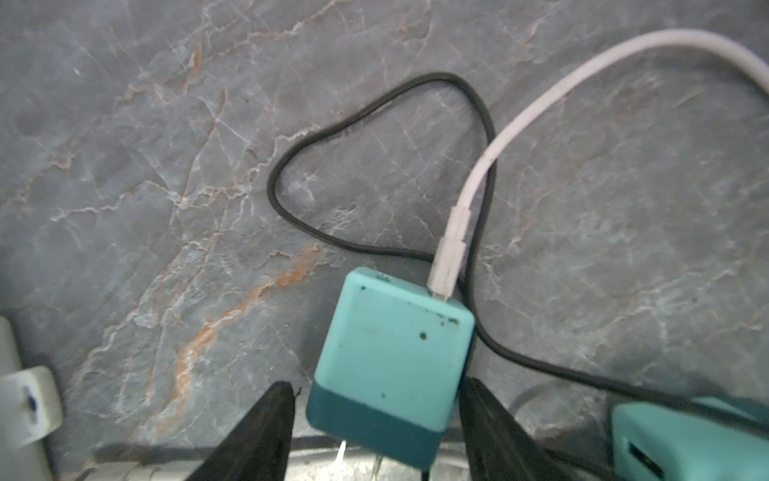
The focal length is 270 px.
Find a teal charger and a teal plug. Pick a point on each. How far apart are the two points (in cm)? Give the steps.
Teal charger: pixel (391, 363), depth ≈ 7.6 cm
Teal plug: pixel (669, 445), depth ≈ 7.6 cm
Offset across the image ≈ 8.2 cm
Depth offset = 7.6 − 7.6 = 0.0 cm
Distance = √(offset across the image² + depth offset²) = √(8.2² + 0.0²) = 8.2 cm
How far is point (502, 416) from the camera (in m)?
0.072
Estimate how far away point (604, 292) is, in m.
0.096
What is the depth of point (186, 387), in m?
0.109
